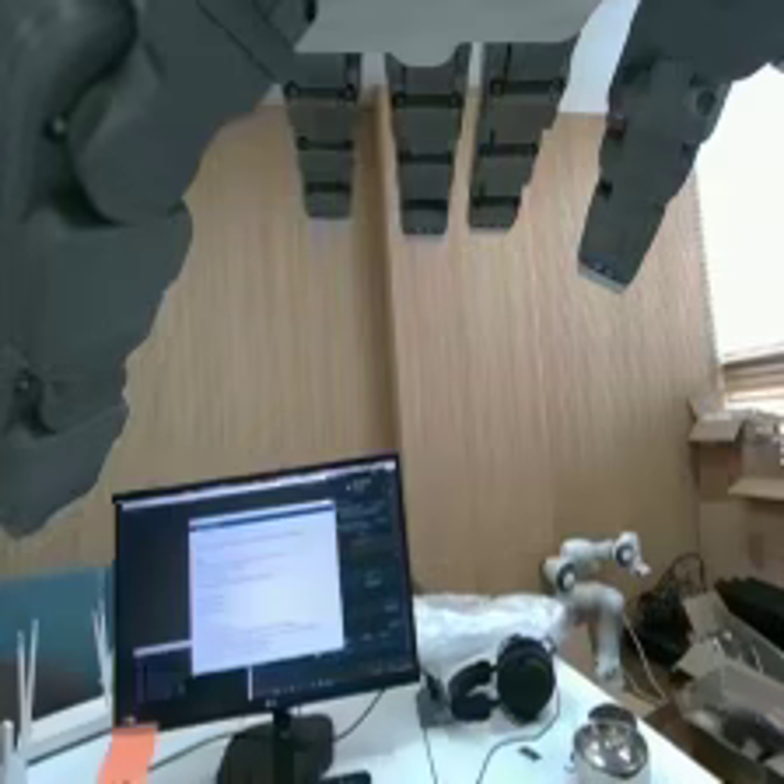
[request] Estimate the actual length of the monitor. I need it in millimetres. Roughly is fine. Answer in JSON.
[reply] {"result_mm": 532}
